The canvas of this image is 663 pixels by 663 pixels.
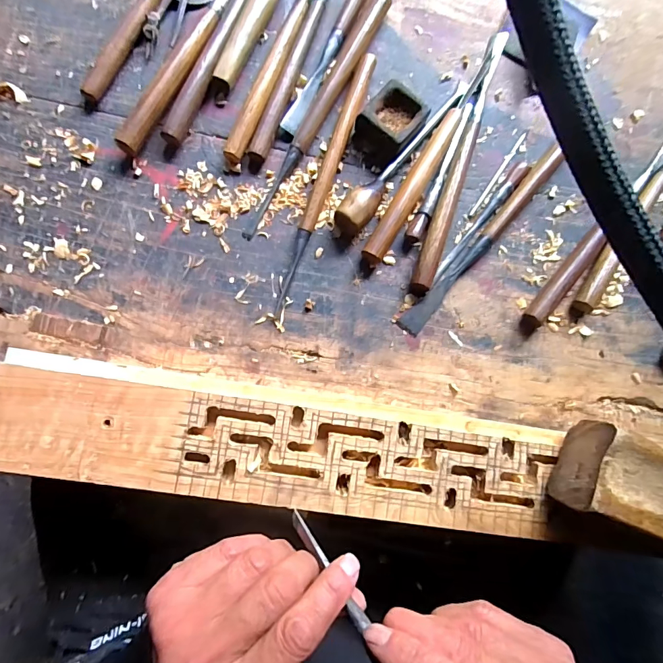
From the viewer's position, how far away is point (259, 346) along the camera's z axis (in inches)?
13.22

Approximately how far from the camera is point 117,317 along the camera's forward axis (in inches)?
12.88

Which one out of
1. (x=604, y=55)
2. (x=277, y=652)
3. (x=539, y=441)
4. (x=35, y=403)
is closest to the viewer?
(x=277, y=652)

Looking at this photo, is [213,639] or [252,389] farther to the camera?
[252,389]

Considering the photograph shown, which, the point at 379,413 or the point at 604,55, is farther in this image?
the point at 604,55

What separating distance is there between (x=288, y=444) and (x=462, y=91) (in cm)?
34.7

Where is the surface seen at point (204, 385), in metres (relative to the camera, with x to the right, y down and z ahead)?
(-0.093, 0.040, 0.302)

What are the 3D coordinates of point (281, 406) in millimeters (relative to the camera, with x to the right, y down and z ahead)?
(-36, 55, 302)

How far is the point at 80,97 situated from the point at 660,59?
54.7 centimetres

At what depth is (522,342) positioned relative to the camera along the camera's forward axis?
359 mm

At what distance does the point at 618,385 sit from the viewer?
36.2 centimetres

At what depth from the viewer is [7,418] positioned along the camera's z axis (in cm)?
28.4

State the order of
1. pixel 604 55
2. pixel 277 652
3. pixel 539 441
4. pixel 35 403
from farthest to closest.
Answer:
pixel 604 55
pixel 539 441
pixel 35 403
pixel 277 652

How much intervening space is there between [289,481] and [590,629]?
0.910m

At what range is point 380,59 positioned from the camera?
0.380 meters

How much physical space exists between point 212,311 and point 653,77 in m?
0.480

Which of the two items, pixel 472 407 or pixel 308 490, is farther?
pixel 472 407

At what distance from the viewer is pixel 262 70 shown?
1.173 ft

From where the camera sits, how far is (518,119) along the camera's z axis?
388 millimetres

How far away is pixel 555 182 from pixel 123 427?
0.420 meters

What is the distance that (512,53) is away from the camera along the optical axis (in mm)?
389

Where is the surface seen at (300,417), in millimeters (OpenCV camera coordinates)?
(-23, 63, 304)

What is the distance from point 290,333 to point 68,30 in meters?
0.324
